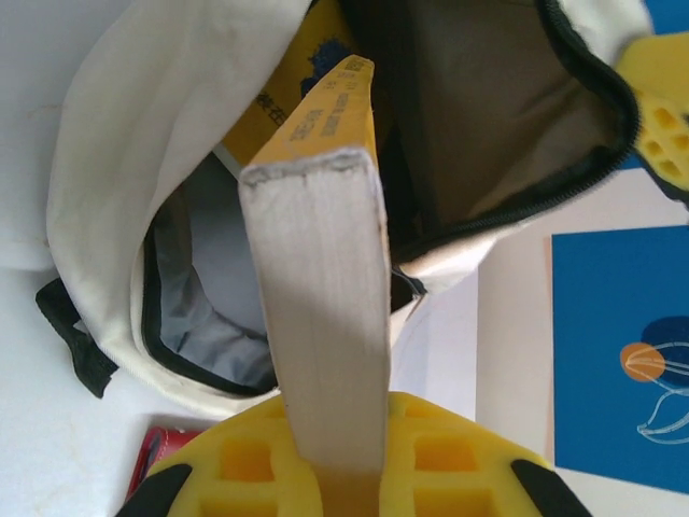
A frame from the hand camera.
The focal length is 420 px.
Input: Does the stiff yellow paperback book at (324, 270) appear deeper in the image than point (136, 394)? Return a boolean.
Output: False
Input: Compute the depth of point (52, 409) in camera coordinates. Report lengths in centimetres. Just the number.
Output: 22.2
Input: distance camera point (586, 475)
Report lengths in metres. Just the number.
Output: 0.701
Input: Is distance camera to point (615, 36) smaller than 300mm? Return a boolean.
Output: True
